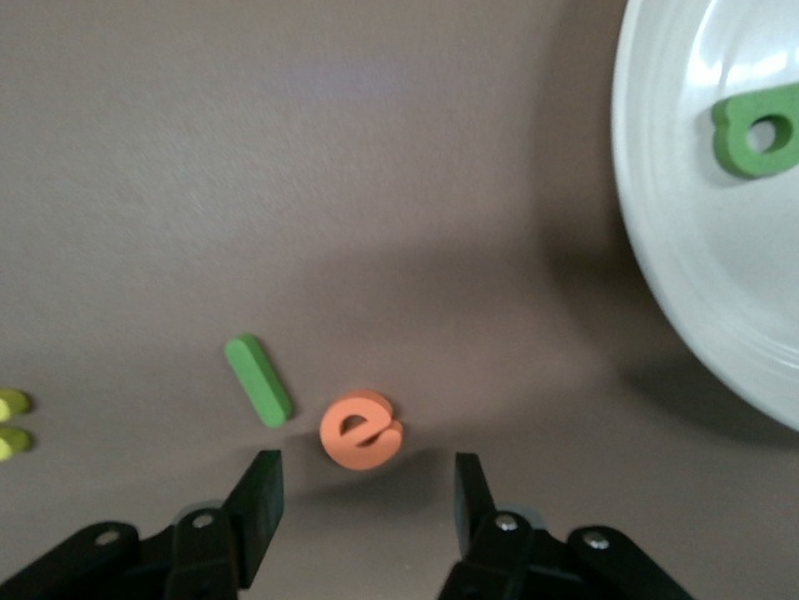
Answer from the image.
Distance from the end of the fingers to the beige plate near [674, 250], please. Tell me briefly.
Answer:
Straight-line range from the fingertips to the beige plate near [674, 250]: 121 mm.
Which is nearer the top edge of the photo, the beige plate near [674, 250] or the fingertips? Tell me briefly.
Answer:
The beige plate near [674, 250] is nearer the top of the photo than the fingertips.
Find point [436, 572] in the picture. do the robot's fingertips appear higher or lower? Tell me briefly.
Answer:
In the picture, the robot's fingertips appear higher than point [436, 572].
